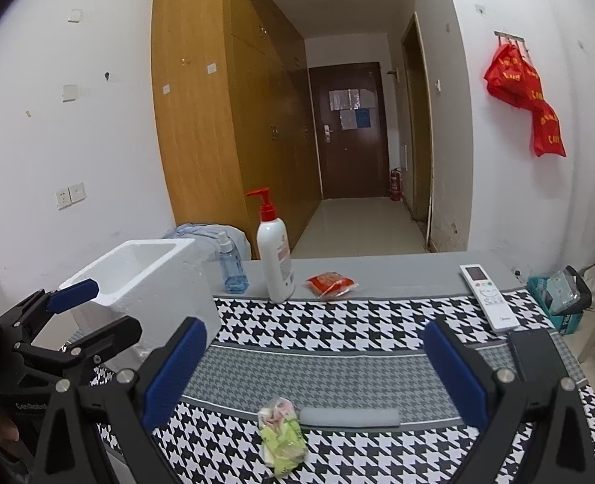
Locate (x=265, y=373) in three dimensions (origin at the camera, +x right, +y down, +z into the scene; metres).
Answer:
(-0.044, 0.174, 0.318)

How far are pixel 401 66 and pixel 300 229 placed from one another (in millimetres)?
2223

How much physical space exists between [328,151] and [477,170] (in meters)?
2.871

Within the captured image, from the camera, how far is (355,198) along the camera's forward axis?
3.875 meters

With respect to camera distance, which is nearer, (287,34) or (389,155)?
(287,34)

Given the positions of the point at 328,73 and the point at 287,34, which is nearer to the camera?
the point at 287,34

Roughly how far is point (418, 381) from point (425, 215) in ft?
8.911

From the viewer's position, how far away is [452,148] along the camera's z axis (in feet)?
4.347

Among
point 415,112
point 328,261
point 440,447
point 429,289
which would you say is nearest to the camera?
point 440,447

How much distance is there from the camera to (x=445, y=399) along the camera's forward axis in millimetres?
224

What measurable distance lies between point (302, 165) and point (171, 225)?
5.658ft

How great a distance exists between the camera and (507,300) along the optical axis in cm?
34.2

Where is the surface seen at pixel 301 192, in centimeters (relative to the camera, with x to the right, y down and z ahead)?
(4.2, -54.4, 283.5)

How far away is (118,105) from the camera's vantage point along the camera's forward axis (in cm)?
111.9

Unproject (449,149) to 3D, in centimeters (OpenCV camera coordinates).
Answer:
(94.1, -58.0, 136.8)

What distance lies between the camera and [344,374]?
29.7cm

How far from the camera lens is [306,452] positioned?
18.7cm

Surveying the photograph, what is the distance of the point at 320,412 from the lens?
0.239 metres

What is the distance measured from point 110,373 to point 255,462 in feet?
0.965

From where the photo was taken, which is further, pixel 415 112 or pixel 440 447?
pixel 415 112

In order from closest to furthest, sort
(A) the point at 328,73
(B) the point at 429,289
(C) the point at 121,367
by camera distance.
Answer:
(C) the point at 121,367 < (B) the point at 429,289 < (A) the point at 328,73

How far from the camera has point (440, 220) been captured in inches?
68.91

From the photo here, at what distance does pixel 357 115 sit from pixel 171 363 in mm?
3901
